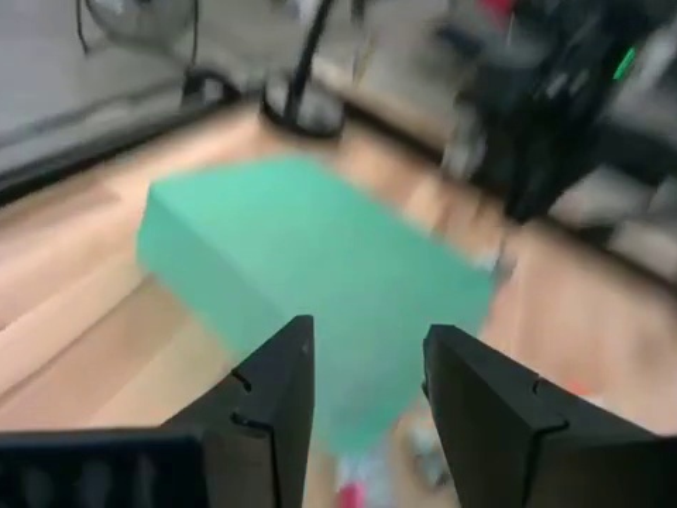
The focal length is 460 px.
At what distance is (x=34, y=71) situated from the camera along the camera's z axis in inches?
70.94

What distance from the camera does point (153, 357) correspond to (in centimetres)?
28.4

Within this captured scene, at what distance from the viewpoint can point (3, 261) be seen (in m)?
0.295

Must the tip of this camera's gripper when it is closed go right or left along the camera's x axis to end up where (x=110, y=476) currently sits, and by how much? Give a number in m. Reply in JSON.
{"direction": "left", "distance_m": 0.027}

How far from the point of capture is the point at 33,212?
1.077ft

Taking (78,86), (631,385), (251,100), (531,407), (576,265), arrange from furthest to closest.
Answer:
(78,86)
(251,100)
(576,265)
(631,385)
(531,407)

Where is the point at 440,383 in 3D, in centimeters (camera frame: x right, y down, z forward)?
(2.1, 2.7, 9.4)

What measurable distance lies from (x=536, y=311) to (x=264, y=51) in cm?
244.9

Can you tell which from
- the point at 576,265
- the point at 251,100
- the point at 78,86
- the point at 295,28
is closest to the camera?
the point at 576,265

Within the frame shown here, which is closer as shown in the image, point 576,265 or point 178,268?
point 178,268

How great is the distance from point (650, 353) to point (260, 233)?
0.394m

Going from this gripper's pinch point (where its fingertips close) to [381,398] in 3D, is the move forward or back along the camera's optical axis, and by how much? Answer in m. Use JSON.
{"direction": "forward", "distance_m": 0.176}

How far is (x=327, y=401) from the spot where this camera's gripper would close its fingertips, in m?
0.177

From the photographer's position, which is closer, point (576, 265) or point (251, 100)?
point (576, 265)

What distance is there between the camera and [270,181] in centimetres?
41.2

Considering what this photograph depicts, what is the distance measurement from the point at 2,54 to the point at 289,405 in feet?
7.700

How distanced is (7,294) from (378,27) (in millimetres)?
478

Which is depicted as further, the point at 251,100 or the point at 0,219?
the point at 251,100

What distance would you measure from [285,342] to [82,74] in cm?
222.3

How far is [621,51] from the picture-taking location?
0.278 metres

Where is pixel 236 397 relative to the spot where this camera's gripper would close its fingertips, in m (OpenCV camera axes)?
(-0.024, 0.001, -0.043)

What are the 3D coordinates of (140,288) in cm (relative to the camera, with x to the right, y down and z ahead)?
(-13.7, 2.4, 31.4)

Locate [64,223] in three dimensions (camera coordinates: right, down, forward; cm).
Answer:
(-20.1, -2.2, 33.0)

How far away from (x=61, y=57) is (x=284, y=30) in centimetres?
131.7

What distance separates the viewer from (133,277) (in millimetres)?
318

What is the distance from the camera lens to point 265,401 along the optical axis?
0.212ft

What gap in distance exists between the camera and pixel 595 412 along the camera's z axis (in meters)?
0.065
